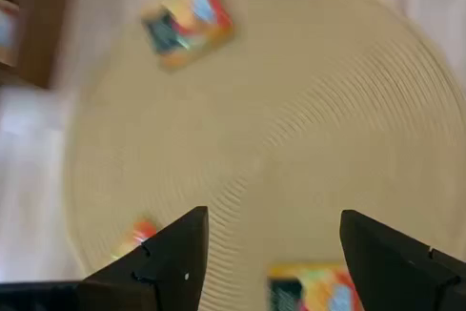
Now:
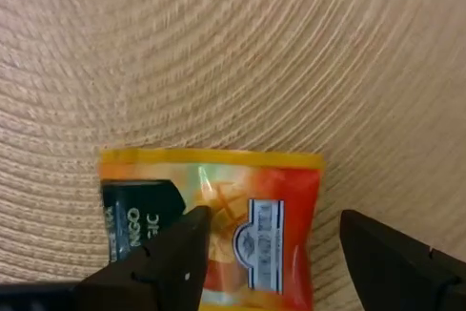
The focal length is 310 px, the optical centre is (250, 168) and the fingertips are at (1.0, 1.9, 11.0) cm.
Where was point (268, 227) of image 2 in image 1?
[344, 297]
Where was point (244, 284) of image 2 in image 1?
out of view
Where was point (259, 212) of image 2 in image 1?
[340, 290]
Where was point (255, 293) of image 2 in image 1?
out of view
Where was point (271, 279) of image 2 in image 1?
out of view
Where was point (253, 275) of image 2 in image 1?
out of view
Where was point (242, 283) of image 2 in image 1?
out of view
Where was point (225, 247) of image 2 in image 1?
[323, 308]
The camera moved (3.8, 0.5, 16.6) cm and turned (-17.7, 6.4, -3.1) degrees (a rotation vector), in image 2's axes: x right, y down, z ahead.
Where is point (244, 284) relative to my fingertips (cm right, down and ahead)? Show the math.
Match in image 1: out of view, so can't triangulate
Estimated depth ≈ 11.7 cm
Right of the camera = (x - centre x) · depth / focal length = (244 - 250) · 11.7 / 310 = -0.2 cm
Down from the camera = (y - centre y) · depth / focal length = (284 - 168) · 11.7 / 310 = 4.4 cm
From the fingertips = (right, down, depth) - fingertips = (-0.2, 4.4, 11.7) - (1.0, 1.9, 11.0) = (-1.2, 2.5, 0.7) cm
If I closed now, would that point be between the fingertips? no
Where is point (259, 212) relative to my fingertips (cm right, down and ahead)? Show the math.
Match in image 1: (340, 290)
Lens distortion: small
With the camera's turn undone = (340, 290) rotated by (17.7, -6.4, 3.1) degrees = (295, 190)
Parallax in x = 295 - 259 = 36 px
Pixels from centre = 295 - 250 = 45 px
Depth = (focal length · move right - pixels from centre · move ahead) / parallax = (310 · 3.8 - 45 · 16.6) / 36 = (1178 - 747) / 36 = 431 / 36 = 12.0 cm
Right of the camera = (x - centre x) · depth / focal length = (259 - 250) · 12.0 / 310 = 0.3 cm
Down from the camera = (y - centre y) · depth / focal length = (212 - 168) · 12.0 / 310 = 1.7 cm
From the fingertips = (right, down, depth) - fingertips = (0.3, 1.7, 12.0) - (1.0, 1.9, 11.0) = (-0.7, -0.2, 1.0) cm
If I closed now, would that point be between the fingertips? maybe
